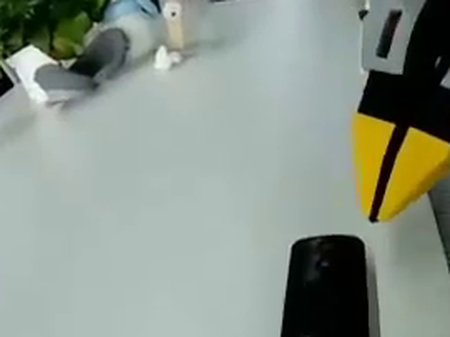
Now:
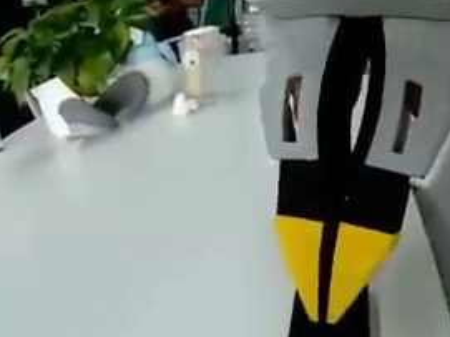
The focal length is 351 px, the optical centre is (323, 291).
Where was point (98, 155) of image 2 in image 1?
[79, 118]
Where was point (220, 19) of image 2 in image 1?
out of view
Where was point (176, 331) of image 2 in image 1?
[166, 318]
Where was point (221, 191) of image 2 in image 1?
[207, 153]
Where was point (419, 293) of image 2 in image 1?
[421, 267]
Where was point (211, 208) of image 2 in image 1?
[197, 173]
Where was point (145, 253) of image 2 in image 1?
[128, 229]
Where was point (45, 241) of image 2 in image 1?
[27, 222]
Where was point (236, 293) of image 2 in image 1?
[226, 271]
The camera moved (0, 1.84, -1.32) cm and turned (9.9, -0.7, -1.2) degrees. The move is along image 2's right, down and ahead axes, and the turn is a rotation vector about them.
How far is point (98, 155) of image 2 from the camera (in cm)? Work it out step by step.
Same point in image 1: (79, 118)
Lens distortion: too large to triangulate
Depth by eye ≈ 37.4 cm
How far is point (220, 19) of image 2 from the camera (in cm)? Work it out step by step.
Same point in image 1: out of view, so can't triangulate
Depth by eye ≈ 125.9 cm
